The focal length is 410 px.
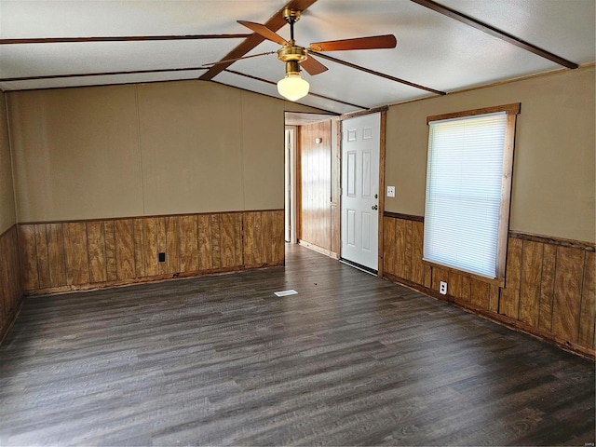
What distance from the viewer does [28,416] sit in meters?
2.45

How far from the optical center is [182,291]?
488cm

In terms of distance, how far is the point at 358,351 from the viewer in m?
3.29

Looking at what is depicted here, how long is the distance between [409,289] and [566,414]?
2.50 m

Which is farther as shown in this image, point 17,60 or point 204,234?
point 204,234

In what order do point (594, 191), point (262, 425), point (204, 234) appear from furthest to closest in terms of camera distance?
point (204, 234), point (594, 191), point (262, 425)

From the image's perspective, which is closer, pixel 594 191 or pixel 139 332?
pixel 594 191

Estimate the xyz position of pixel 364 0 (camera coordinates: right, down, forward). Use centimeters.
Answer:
(40, -134, 248)

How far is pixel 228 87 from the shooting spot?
18.0 feet

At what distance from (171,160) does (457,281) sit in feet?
12.1

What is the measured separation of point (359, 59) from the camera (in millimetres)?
3588

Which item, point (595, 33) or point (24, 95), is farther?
point (24, 95)

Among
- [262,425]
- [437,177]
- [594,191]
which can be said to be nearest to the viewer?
[262,425]

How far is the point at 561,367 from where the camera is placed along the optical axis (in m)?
3.02

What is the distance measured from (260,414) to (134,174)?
3637 millimetres

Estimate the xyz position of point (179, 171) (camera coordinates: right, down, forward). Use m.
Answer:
(-1.53, -0.67, 5.34)

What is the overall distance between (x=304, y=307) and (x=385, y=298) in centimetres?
94

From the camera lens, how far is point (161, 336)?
3.59 m

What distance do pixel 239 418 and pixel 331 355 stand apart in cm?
101

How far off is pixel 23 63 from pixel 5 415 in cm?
269

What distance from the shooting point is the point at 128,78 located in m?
4.62

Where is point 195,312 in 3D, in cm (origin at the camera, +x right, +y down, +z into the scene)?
(-104, 90, 418)

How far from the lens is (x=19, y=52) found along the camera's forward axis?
10.1ft
